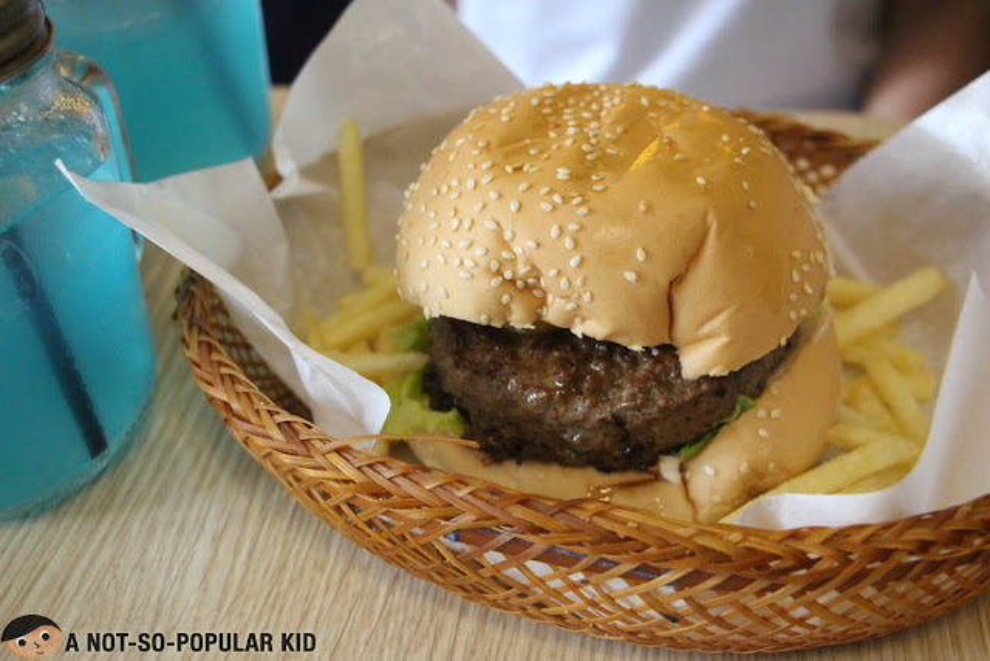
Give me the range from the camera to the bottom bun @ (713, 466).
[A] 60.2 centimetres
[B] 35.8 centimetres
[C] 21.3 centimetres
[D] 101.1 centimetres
[B]
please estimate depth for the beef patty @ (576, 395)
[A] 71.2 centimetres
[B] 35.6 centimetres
[B]
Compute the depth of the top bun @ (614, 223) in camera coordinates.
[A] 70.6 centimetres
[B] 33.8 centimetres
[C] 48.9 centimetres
[B]
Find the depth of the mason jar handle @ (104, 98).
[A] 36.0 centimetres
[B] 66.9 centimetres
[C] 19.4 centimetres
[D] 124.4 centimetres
[A]
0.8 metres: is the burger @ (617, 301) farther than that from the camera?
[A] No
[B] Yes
[A]
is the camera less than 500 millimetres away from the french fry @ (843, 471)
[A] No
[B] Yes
[B]
